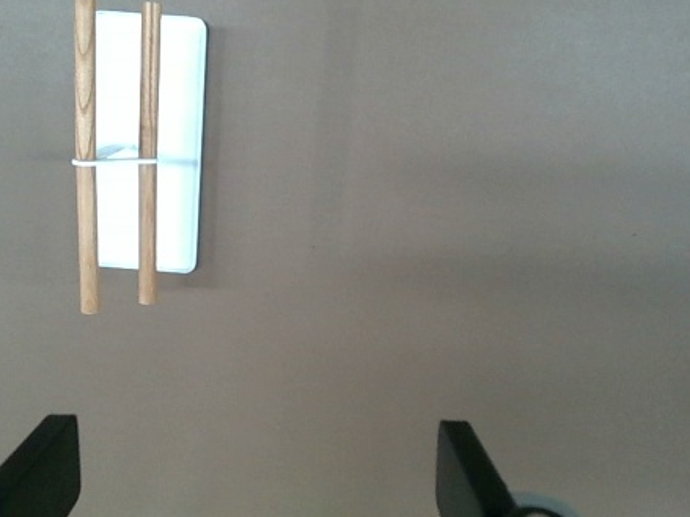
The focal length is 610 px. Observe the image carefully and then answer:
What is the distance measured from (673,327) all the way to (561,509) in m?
0.228

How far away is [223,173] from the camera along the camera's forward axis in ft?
1.876

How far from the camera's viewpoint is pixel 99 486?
65.2cm

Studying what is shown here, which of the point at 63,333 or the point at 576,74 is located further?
the point at 63,333

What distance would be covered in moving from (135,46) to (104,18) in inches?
1.46

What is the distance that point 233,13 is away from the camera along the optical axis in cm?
53.4

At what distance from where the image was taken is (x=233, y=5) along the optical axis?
0.533m

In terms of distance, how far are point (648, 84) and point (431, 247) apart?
24.8 centimetres

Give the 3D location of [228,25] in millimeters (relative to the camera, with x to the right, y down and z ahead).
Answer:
(-106, -212, 537)

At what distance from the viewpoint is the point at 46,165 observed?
0.559 meters

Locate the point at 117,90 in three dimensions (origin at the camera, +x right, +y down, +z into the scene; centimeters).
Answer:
(-21.1, -15.6, 54.1)

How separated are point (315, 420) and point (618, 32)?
1.556 ft

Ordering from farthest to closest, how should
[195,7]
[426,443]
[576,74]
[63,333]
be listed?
[426,443], [63,333], [576,74], [195,7]

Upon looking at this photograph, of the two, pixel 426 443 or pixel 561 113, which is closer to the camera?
pixel 561 113

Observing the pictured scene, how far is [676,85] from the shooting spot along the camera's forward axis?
57.5cm

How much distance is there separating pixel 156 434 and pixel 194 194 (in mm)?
263

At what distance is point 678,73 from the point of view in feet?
1.876

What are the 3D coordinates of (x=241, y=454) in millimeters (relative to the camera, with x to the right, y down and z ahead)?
(-111, 208, 651)

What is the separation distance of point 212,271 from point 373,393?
8.16 inches

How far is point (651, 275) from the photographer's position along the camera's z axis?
2.042 ft

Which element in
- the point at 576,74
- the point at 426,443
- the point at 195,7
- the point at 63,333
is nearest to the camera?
the point at 195,7

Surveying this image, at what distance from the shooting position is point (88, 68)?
41.8 cm
